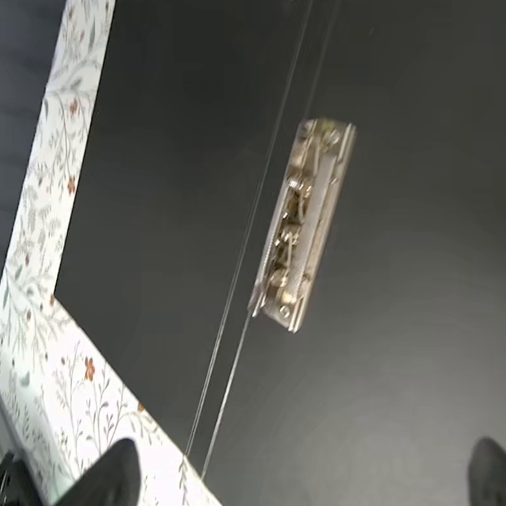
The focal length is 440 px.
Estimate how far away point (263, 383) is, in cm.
23.2
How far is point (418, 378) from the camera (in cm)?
17.9
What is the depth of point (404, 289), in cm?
18.7
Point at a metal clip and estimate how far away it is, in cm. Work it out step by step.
Pixel: (325, 137)
Opposite edges: (274, 319), (330, 120)
Size in the image = sqrt((330 - 274)**2 + (319 - 120)**2) = 207 px
Actual size ~ 10.1 cm
Depth = focal length * actual size / size in the image = 440 * 10.1 / 207 = 21.5 cm
